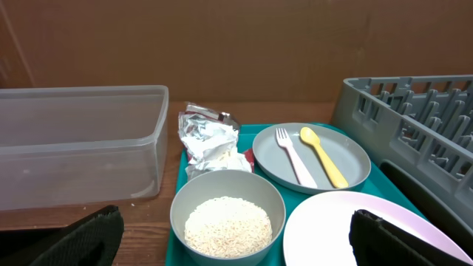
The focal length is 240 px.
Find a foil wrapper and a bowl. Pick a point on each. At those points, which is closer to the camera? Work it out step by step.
Foil wrapper: pixel (209, 128), depth ≈ 38.8 cm
Bowl: pixel (230, 183), depth ≈ 30.3 cm
Depths: 30.3 < 38.8
Closer: bowl
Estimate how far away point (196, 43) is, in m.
0.56
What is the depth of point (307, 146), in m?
0.44
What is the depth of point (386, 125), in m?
0.37
